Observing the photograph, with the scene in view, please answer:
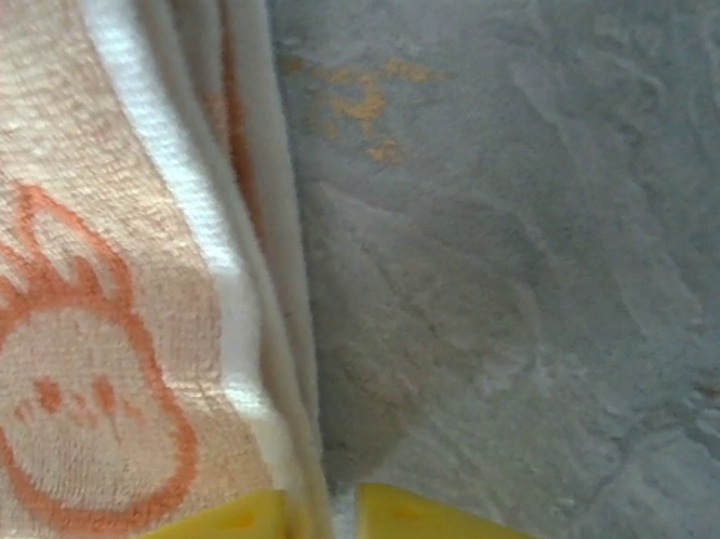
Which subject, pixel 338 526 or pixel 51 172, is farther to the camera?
pixel 338 526

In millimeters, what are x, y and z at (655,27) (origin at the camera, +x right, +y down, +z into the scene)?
(33, -27, 69)

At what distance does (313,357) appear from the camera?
9.6 cm

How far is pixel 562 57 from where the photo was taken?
0.073m

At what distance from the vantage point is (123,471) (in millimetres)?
98

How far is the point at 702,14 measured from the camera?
0.221 ft

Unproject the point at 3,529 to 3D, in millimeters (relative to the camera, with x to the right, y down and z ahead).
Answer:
(-70, 51, 106)

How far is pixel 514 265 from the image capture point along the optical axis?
0.082 meters

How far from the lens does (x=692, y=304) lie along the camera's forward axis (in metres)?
0.076

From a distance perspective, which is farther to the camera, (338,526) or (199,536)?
(338,526)

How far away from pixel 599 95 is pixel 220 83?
49 millimetres

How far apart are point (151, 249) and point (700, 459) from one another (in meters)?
0.085

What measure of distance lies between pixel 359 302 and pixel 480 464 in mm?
33

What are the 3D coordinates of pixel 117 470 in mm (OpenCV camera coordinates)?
(-43, 36, 98)

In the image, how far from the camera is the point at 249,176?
83 mm

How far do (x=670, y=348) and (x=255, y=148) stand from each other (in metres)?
0.063

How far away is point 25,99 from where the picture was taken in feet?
0.274

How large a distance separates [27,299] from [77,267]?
0.015 meters

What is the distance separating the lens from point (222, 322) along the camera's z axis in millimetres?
86

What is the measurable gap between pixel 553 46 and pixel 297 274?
47 mm

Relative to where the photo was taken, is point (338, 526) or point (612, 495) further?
point (338, 526)
